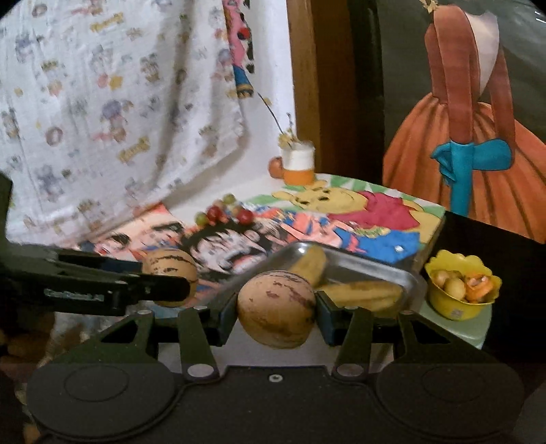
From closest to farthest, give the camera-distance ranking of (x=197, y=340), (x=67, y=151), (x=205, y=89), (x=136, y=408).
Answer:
(x=136, y=408), (x=197, y=340), (x=67, y=151), (x=205, y=89)

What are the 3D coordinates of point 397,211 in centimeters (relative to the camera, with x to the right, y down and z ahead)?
(23.6, -4.7, 45.9)

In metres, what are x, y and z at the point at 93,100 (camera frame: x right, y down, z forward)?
(-0.330, -0.244, 0.325)

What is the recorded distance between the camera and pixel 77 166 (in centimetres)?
34.9

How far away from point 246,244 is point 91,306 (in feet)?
0.96

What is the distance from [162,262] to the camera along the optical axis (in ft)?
0.60

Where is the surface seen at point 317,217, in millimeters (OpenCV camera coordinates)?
(69, -30, 420)

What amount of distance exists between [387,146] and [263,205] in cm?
46.7

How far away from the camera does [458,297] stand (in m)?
0.46

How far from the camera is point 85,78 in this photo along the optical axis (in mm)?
295

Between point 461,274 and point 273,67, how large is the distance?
768mm

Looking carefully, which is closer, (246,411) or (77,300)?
(246,411)

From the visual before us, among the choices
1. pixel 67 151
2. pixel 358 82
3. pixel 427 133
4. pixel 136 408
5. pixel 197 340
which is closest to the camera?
pixel 136 408

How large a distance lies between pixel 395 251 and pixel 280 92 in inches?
22.25

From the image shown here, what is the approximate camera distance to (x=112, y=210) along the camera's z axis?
0.43 meters

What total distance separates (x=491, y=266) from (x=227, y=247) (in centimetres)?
77.2

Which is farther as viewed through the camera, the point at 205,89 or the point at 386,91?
the point at 386,91

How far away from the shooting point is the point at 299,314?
0.12 m

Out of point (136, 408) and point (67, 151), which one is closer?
point (136, 408)

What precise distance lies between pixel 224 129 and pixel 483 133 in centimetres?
68.1

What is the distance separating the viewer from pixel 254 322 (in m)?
0.12

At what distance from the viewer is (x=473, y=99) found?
0.45 metres

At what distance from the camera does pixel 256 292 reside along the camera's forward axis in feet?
0.40
